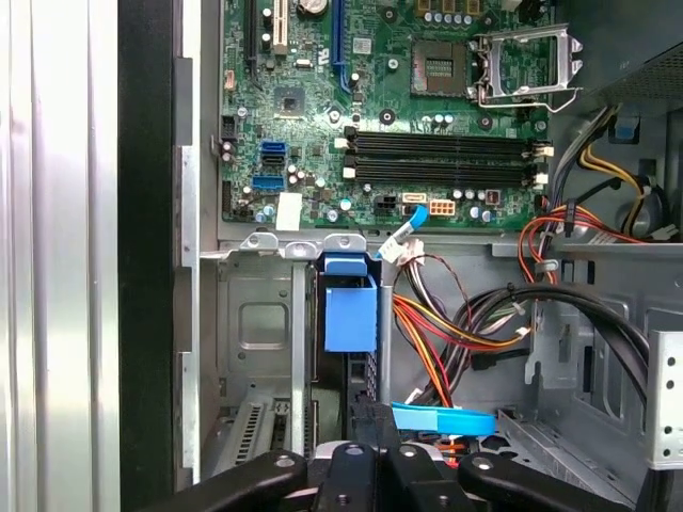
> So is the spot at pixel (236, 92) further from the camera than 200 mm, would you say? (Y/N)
Y
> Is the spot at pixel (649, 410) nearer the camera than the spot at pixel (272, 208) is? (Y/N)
Y
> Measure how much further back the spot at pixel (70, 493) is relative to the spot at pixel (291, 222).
approx. 73 mm
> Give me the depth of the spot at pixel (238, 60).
approx. 301 mm
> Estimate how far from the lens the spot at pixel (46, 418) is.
approx. 317 mm
